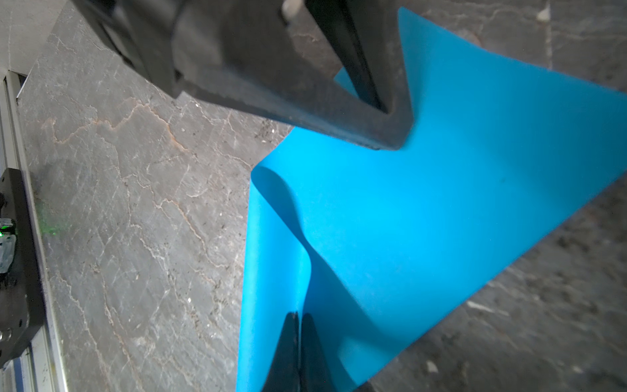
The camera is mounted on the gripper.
> Tell me: point 202,306 or point 361,61, which is nearer the camera? Return JSON.
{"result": "point 361,61"}
> Can you tell how far point 489,371 is from the camera? Measure in cm. Roughly is fine. Return JSON.
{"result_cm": 8}
> Pick the nearer of point 61,374 and point 508,39. Return JSON.
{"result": "point 508,39"}
> Depth estimate for point 307,288, please. Measure in cm. Roughly is fine. Return JSON.
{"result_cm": 10}
> What is the depth value of point 479,280? Measure in cm. Roughly is fine. Return JSON.
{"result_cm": 8}
